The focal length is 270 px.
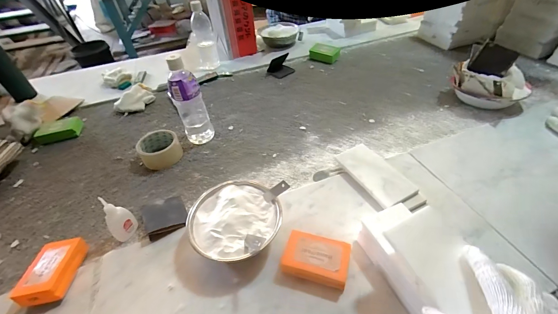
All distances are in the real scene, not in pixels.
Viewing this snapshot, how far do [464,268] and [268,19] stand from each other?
55.98 inches

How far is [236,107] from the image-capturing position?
0.754 meters

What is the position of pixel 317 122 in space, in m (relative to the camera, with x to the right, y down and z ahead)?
(0.099, -0.088, 0.685)

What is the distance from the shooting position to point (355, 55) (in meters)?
0.956

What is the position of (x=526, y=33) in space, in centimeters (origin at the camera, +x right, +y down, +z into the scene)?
(82.6, -41.4, 89.3)

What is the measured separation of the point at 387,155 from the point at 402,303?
0.305 meters

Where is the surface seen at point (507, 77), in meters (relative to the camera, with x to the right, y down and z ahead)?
(0.555, -0.194, 0.651)

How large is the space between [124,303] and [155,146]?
0.356 m

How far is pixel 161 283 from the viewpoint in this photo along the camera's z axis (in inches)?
15.80

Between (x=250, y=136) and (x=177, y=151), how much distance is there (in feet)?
0.567

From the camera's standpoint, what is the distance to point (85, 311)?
38.4cm

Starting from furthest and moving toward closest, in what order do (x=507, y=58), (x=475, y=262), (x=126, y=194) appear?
(x=507, y=58) → (x=126, y=194) → (x=475, y=262)

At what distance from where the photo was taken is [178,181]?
568mm

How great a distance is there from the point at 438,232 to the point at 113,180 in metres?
0.612

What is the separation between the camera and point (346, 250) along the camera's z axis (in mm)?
392

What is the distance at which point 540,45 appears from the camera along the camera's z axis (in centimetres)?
86.7

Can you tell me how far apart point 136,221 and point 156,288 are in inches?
5.58

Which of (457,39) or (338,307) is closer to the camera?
(338,307)

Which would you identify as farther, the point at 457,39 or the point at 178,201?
the point at 457,39

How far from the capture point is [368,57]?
94.0cm

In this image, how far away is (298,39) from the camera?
3.595ft

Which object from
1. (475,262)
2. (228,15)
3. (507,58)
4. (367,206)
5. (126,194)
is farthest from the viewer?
(228,15)
